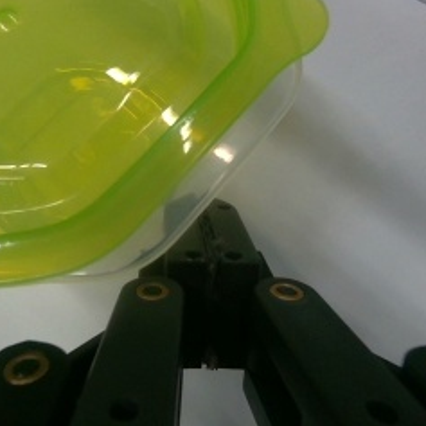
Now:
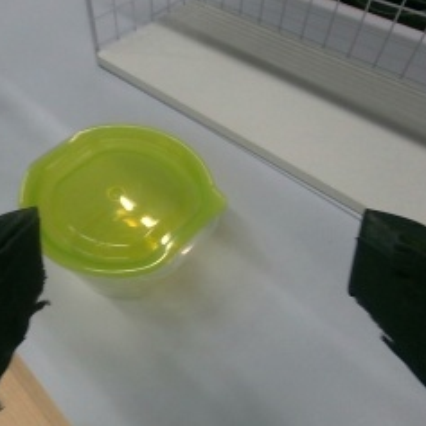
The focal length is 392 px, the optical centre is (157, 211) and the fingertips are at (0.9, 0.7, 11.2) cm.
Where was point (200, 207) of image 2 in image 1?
[240, 45]
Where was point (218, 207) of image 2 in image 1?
[295, 42]
